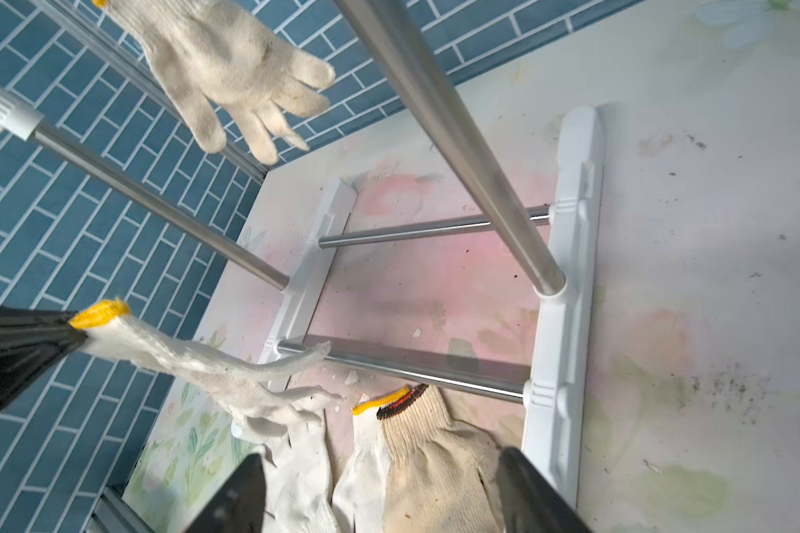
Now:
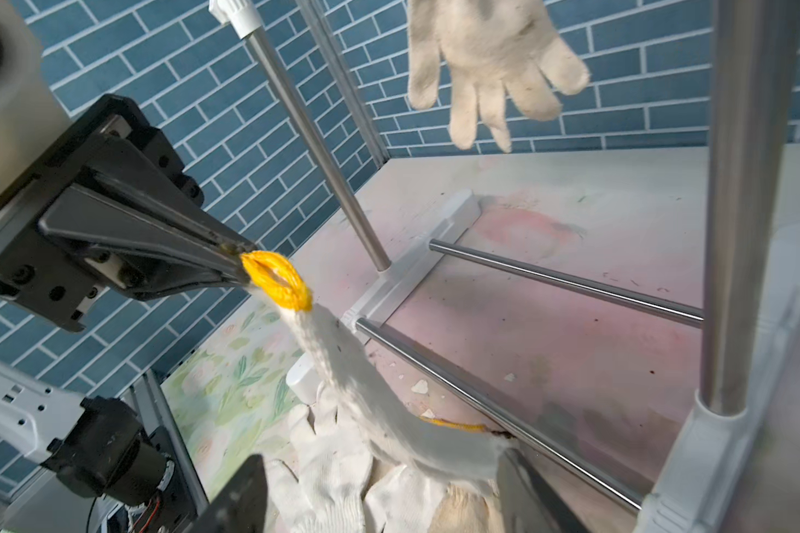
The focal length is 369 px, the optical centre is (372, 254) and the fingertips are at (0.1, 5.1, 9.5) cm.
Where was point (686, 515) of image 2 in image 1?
[551, 385]
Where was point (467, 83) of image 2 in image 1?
[245, 112]
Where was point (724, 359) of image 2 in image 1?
[527, 253]
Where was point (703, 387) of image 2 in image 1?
[531, 279]
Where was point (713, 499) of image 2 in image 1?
[568, 361]
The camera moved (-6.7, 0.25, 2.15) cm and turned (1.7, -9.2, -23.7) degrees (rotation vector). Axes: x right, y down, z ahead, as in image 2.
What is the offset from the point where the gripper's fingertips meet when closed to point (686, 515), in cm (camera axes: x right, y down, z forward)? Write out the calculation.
Same point in image 1: (551, 385)
Lens distortion: small
Corrected for the turn = (551, 385) rotated by (-1.7, 9.2, 23.7) degrees = (552, 489)
Shift in x = 552 - 686 = -134 px
Pixels from centre = 552 - 372 = 180 px
Depth = (focal length * move right - pixels from centre * move ahead) / shift = (369 * (-6.7) - 180 * 2.15) / (-134) = (-2472.3 - 387) / (-134) = -2859.3 / (-134) = 21.3 cm
Right of the camera: about 18.2 cm
Down from the camera: about 14.1 cm
From the fingertips = (right, down, depth) - fingertips = (18.2, 14.1, 21.3) - (0.1, 5.1, 9.5) = (18.1, 9.0, 11.8) cm
If I closed now, would that point be between the fingertips? no
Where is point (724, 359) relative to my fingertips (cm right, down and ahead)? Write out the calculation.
Same point in image 1: (527, 253)
Lens distortion: small
Corrected for the turn = (527, 253) rotated by (-1.7, 9.2, 23.7) degrees = (585, 345)
Shift in x = 585 - 724 = -139 px
Pixels from centre = 585 - 372 = 213 px
Depth = (focal length * move right - pixels from centre * move ahead) / shift = (369 * (-6.7) - 213 * 2.15) / (-139) = (-2472.3 - 457.95) / (-139) = -2930.25 / (-139) = 21.1 cm
Right of the camera: about 20.2 cm
Down from the camera: about 5.6 cm
From the fingertips = (right, down, depth) - fingertips = (20.2, 5.6, 21.1) - (0.1, 5.1, 9.5) = (20.1, 0.5, 11.6) cm
If I closed now, would that point be between the fingertips? no
